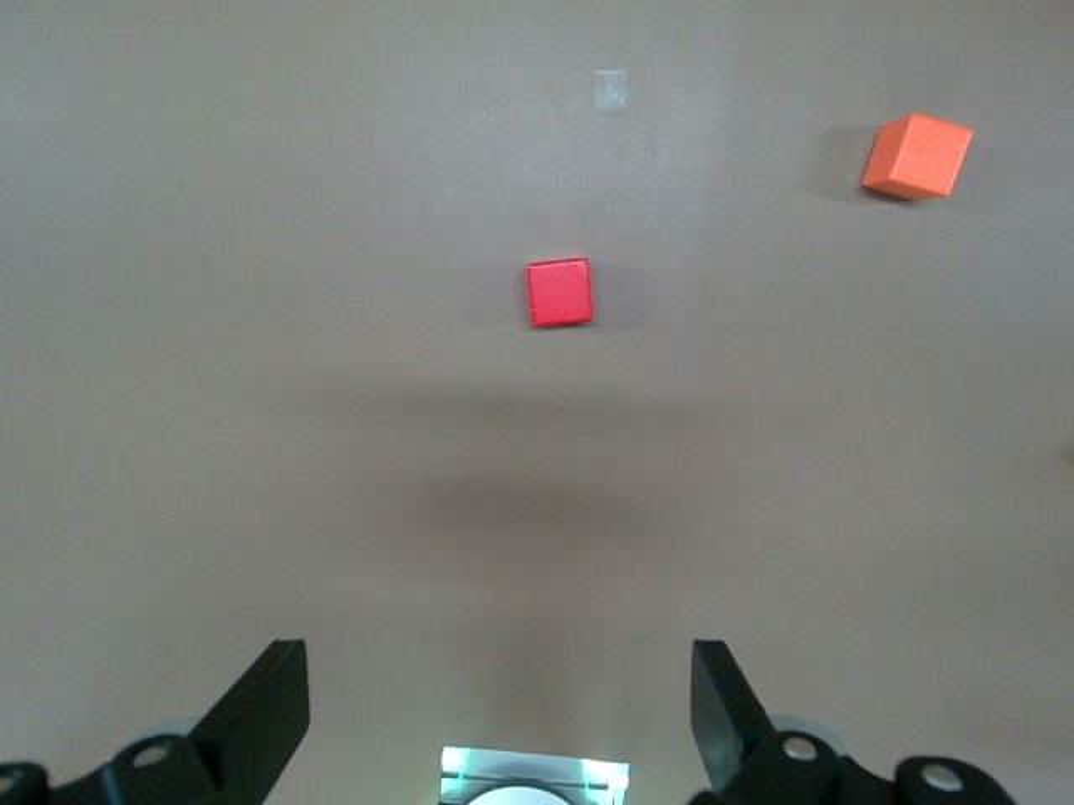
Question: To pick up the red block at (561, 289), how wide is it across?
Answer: 4.8 centimeters

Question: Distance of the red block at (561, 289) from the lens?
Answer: 52.2 centimeters

